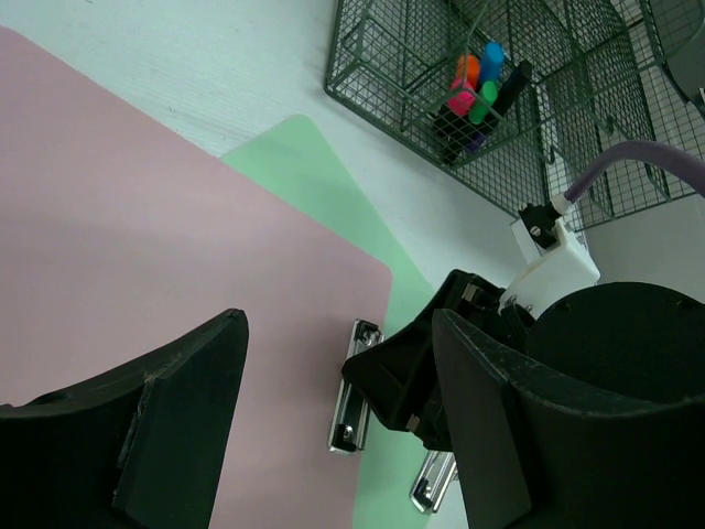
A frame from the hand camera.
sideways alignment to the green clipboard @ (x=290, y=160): Left: 45 mm
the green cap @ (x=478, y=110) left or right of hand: Right
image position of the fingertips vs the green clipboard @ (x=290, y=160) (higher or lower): Lower
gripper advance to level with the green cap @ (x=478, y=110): 284 mm
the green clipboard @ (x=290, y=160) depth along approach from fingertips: 199 mm
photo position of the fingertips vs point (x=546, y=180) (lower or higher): Lower
